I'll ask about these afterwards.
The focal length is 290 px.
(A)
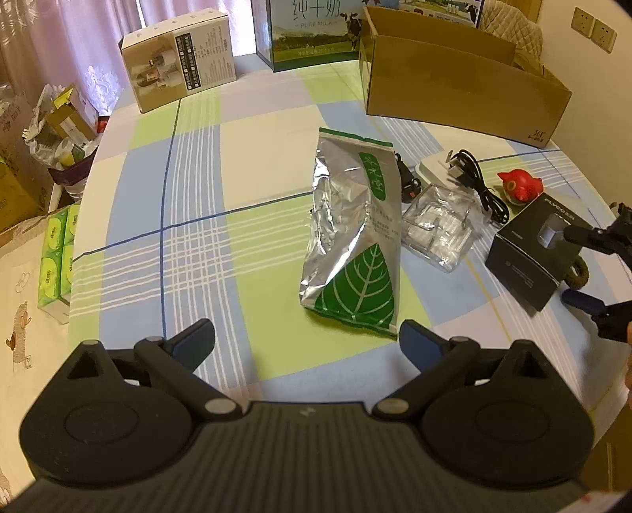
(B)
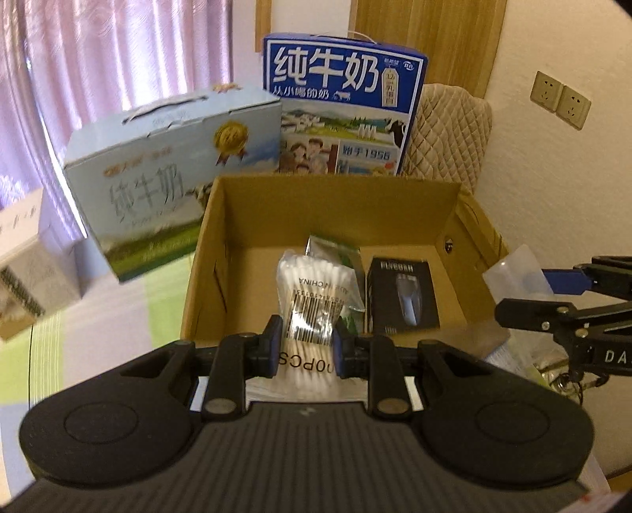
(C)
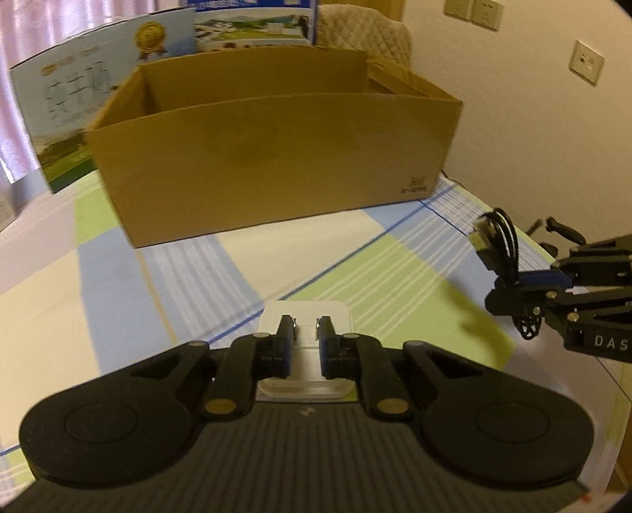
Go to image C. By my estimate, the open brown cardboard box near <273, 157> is 22.4 centimetres from the camera.
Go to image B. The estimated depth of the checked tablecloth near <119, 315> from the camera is 32.6 centimetres.
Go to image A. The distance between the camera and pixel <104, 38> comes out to 82.2 centimetres.
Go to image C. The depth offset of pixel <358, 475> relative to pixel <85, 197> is -25.1 centimetres.
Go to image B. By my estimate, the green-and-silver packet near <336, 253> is 38.5 centimetres from the camera.
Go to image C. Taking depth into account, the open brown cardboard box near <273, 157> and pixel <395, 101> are 11.2 centimetres apart.
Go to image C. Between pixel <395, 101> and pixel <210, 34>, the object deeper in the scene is pixel <210, 34>.
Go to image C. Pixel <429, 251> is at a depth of 27.4 centimetres.
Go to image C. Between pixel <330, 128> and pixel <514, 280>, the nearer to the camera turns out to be pixel <514, 280>.
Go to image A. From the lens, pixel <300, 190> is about 30.8 centimetres away.
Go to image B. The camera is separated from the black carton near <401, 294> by 33.0 centimetres.
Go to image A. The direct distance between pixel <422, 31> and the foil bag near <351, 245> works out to 48.5 centimetres.
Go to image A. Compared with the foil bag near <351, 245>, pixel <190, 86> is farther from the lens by 20.2 centimetres.
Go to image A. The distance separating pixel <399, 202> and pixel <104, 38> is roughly 147.9 centimetres.
